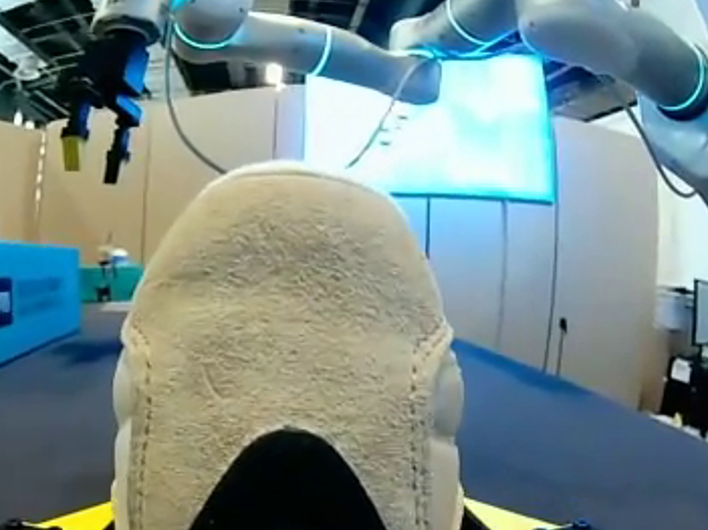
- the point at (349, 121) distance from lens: 176.5 cm
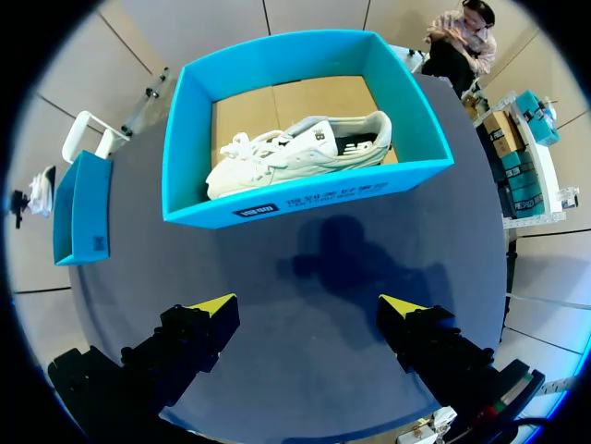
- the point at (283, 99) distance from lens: 34.0 cm
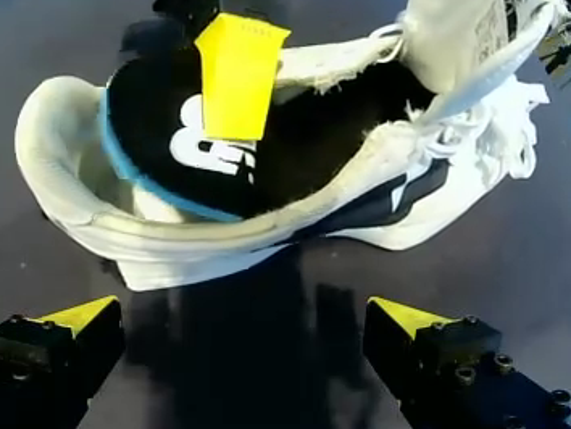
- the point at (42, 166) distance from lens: 8.3 cm
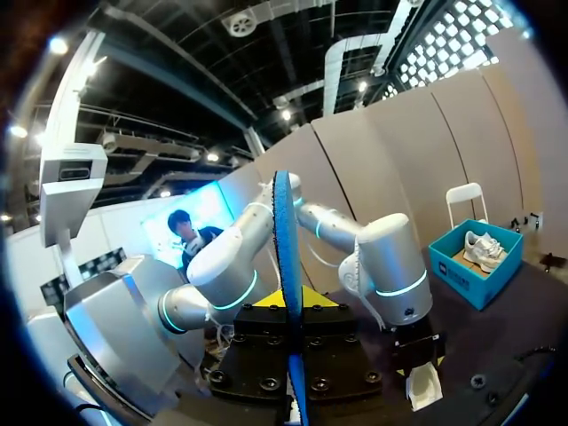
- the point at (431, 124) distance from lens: 137.2 cm
